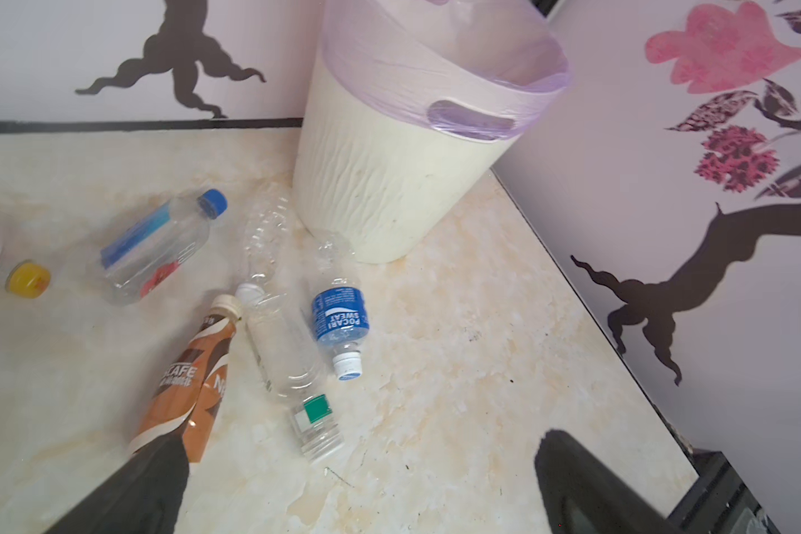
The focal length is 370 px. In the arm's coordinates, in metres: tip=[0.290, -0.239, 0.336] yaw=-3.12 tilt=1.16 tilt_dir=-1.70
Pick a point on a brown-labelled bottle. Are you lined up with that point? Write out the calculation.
Brown-labelled bottle: at (188, 382)
Where the gripper would land if lowered vertically: (236, 528)
Offset right in the image: about -0.065 m
Offset up in the image: about 0.095 m
Image right, in the arm's axes = (cos(yaw), sin(yaw)) = (cos(-3.12), sin(-3.12)) = (-1.000, -0.022)
Image up, in the arm's axes = (-sin(yaw), cos(yaw)) = (0.022, -1.000)
Move = offset right * image right + offset up * image up = -0.065 * (-1.000, -0.022) + 0.095 * (0.022, -1.000) = (0.067, -0.094) m
New position = tip + move = (0.290, -0.239) + (0.067, -0.094) = (0.357, -0.333) m
Distance to move = sqrt(0.067^2 + (-0.094)^2) = 0.115 m
Lined up (within 0.02 m)? 0.115 >= 0.02, so no
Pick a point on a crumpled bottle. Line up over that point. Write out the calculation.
Crumpled bottle: at (267, 238)
Where the gripper would land if lowered vertically: (236, 528)
Offset right in the image: about -0.019 m (measured parallel to the ground, though from here the point appears right of the landing spot)
Offset up in the image: about 0.299 m
Image right, in the arm's axes = (cos(yaw), sin(yaw)) = (cos(-3.12), sin(-3.12)) = (-1.000, -0.022)
Image up, in the arm's axes = (-sin(yaw), cos(yaw)) = (0.022, -1.000)
Move = offset right * image right + offset up * image up = -0.019 * (-1.000, -0.022) + 0.299 * (0.022, -1.000) = (0.026, -0.299) m
New position = tip + move = (0.290, -0.239) + (0.026, -0.299) = (0.316, -0.538) m
Distance to move = sqrt(0.026^2 + (-0.299)^2) = 0.300 m
Lined up to begin with (within 0.02 m)? 0.300 >= 0.02, so no
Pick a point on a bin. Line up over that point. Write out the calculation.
Bin: at (384, 179)
Where the gripper would land if lowered vertically: (236, 528)
Offset right in the image: about 0.084 m
Offset up in the image: about 0.281 m
Image right, in the arm's axes = (cos(yaw), sin(yaw)) = (cos(-3.12), sin(-3.12)) = (-1.000, -0.022)
Image up, in the arm's axes = (-sin(yaw), cos(yaw)) = (0.022, -1.000)
Move = offset right * image right + offset up * image up = 0.084 * (-1.000, -0.022) + 0.281 * (0.022, -1.000) = (-0.078, -0.283) m
New position = tip + move = (0.290, -0.239) + (-0.078, -0.283) = (0.212, -0.522) m
Distance to move = sqrt((-0.078)^2 + (-0.283)^2) = 0.294 m
Lined up to begin with (within 0.02 m)? 0.294 >= 0.02, so no
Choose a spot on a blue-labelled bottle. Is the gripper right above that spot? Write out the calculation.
Blue-labelled bottle: at (338, 319)
Where the gripper would land if lowered vertically: (236, 528)
Offset right in the image: about 0.071 m
Offset up in the image: about 0.177 m
Image right, in the arm's axes = (cos(yaw), sin(yaw)) = (cos(-3.12), sin(-3.12)) = (-1.000, -0.022)
Image up, in the arm's axes = (-sin(yaw), cos(yaw)) = (0.022, -1.000)
Move = offset right * image right + offset up * image up = 0.071 * (-1.000, -0.022) + 0.177 * (0.022, -1.000) = (-0.067, -0.179) m
New position = tip + move = (0.290, -0.239) + (-0.067, -0.179) = (0.223, -0.418) m
Distance to move = sqrt((-0.067)^2 + (-0.179)^2) = 0.191 m
Lined up (within 0.02 m)? 0.191 >= 0.02, so no
